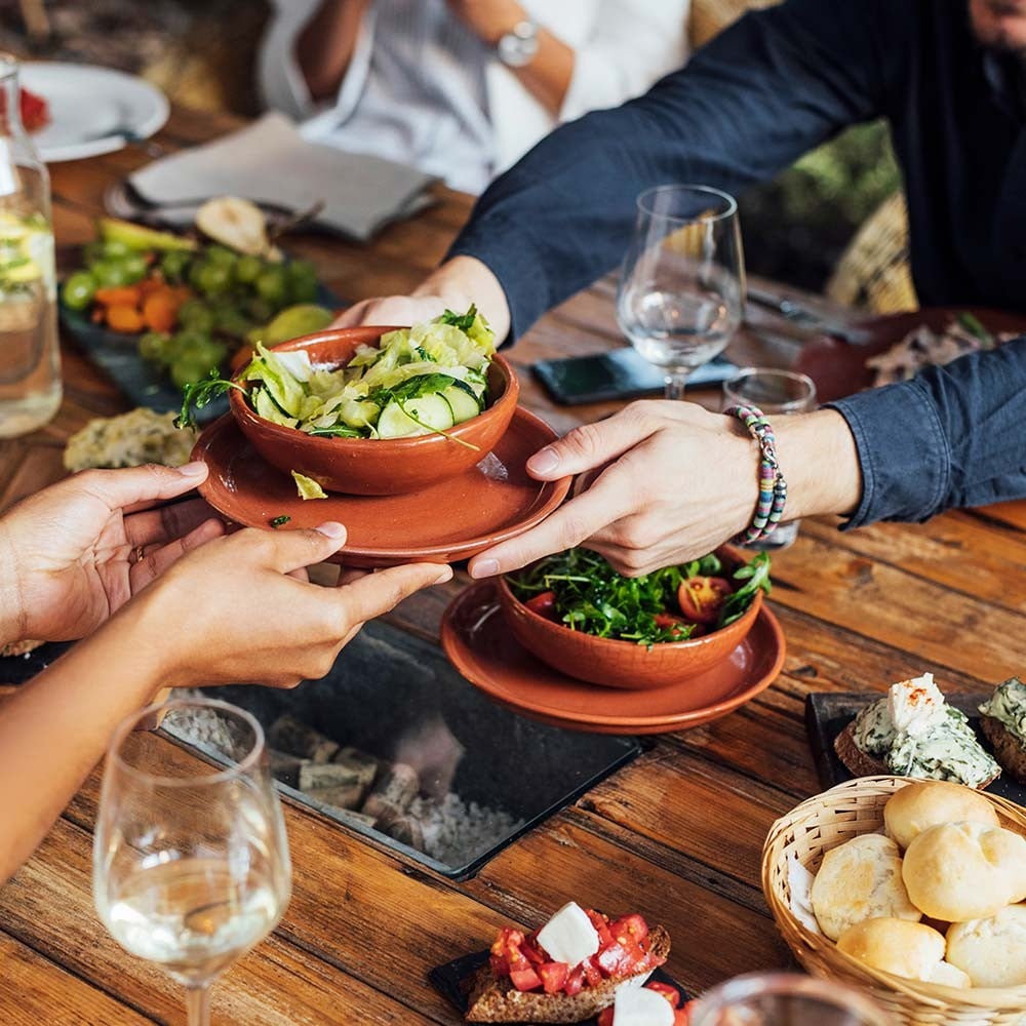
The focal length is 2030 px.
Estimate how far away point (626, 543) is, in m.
1.14
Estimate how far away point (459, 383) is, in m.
1.10
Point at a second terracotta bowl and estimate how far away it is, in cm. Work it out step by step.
Pixel: (378, 451)
Opposite edges: (240, 427), (503, 433)
Size in pixels = √((503 - 240)² + (433 - 427)²) = 263 px
Physical size ≈ 14.1 cm
Depth = focal length × physical size / size in pixels = 2030 × 14.1 / 263 = 108.8 cm
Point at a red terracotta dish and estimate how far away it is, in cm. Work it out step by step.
Pixel: (389, 516)
Opposite edges: (201, 491), (558, 504)
Size in pixels = √((558 - 201)² + (504 - 491)²) = 357 px
Physical size ≈ 19.6 cm
Depth = focal length × physical size / size in pixels = 2030 × 19.6 / 357 = 111.5 cm
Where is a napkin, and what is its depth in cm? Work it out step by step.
Pixel: (288, 178)
Opposite edges: (136, 171), (430, 200)
Size in pixels = √((430 - 136)² + (200 - 171)²) = 295 px
Physical size ≈ 26.1 cm
Depth = focal length × physical size / size in pixels = 2030 × 26.1 / 295 = 179.6 cm
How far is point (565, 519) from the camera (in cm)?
110.2
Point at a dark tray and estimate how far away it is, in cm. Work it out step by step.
Pixel: (143, 370)
Opposite edges: (89, 360), (342, 305)
Size in pixels = √((342 - 89)² + (360 - 305)²) = 259 px
Physical size ≈ 19.1 cm
Depth = focal length × physical size / size in pixels = 2030 × 19.1 / 259 = 149.7 cm
